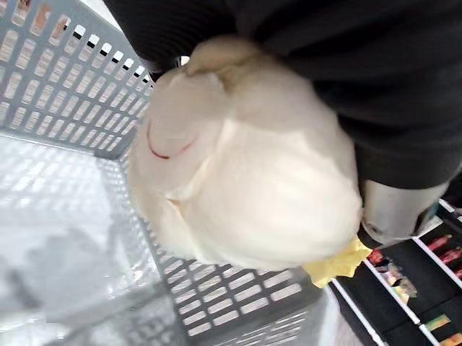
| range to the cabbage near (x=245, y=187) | 7 centimetres |
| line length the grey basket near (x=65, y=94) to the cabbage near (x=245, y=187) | 27 centimetres |
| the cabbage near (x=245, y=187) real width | 8 centimetres |
